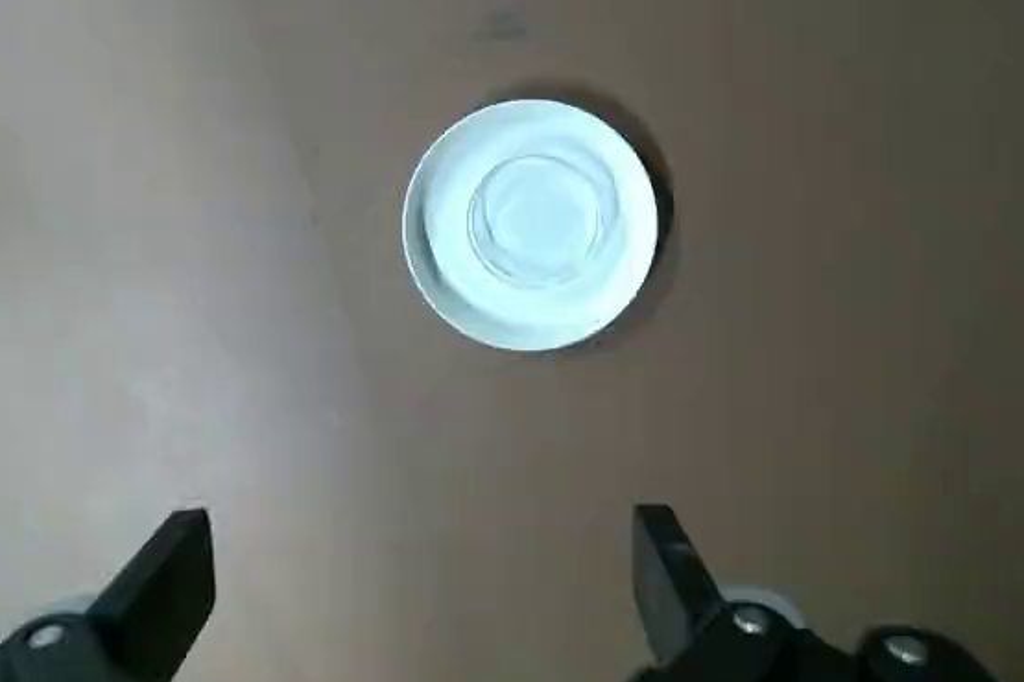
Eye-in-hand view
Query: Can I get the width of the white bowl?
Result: 18.7 centimetres.
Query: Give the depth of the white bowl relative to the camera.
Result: 53.8 centimetres.
